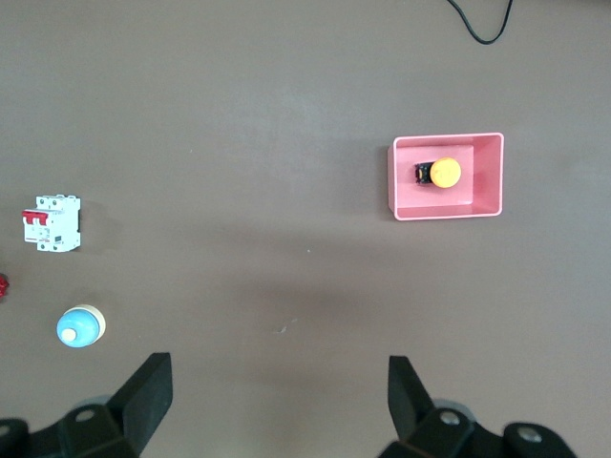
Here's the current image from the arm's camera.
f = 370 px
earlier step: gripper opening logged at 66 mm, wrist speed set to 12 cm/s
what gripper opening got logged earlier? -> the gripper opening was logged at 66 mm.
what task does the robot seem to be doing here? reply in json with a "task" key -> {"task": "probably sorting small parts into the pink box"}
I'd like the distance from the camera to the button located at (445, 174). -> around 473 millimetres
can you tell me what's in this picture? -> two black gripper fingers reach over a grey surface with a pink box holding a yellow and black part, a white piece with red switches, a round blue and white item, a bit of something red at the left edge and a dark cable at the top.
